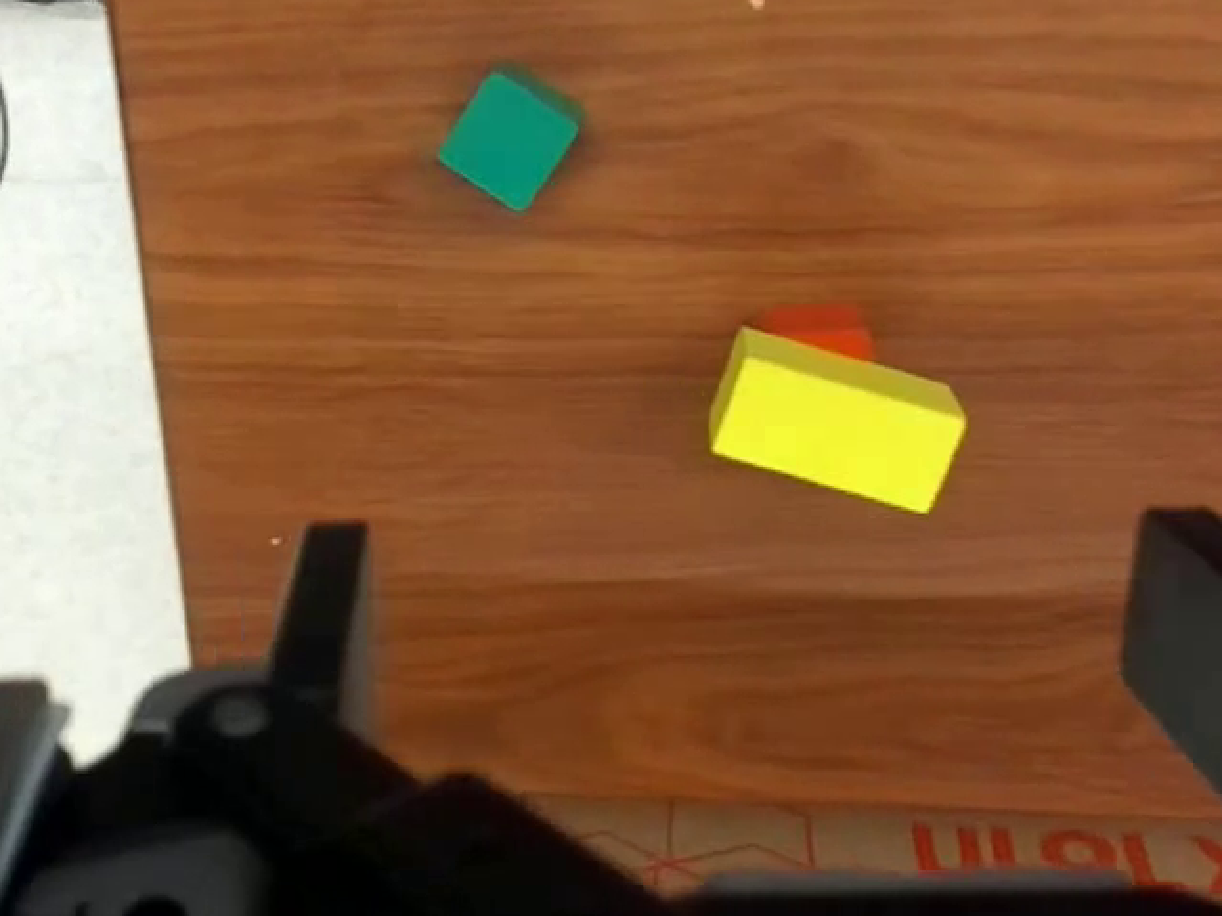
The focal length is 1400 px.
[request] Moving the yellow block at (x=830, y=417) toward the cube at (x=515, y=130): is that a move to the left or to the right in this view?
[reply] left
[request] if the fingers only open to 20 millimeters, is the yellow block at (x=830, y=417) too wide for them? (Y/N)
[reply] Y
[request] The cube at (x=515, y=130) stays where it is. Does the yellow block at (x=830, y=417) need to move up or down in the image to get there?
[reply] up
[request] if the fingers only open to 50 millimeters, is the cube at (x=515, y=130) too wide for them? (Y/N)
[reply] N
